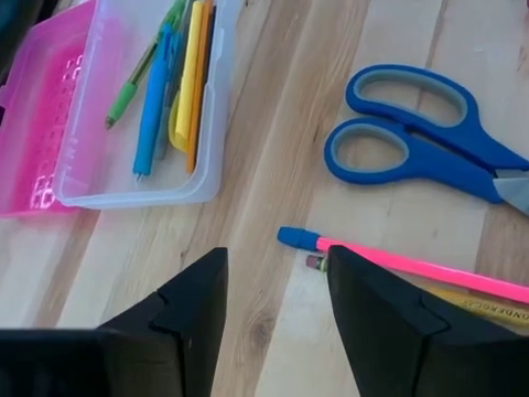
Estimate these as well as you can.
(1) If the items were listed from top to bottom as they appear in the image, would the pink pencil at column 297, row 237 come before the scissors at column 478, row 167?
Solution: no
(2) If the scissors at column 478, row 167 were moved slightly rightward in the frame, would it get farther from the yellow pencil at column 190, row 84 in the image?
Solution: yes
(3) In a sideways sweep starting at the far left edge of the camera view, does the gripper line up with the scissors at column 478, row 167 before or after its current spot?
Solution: after
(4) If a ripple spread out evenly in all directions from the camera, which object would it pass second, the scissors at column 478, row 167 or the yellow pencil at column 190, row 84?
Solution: the yellow pencil
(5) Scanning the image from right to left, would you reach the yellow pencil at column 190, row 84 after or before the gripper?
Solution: after
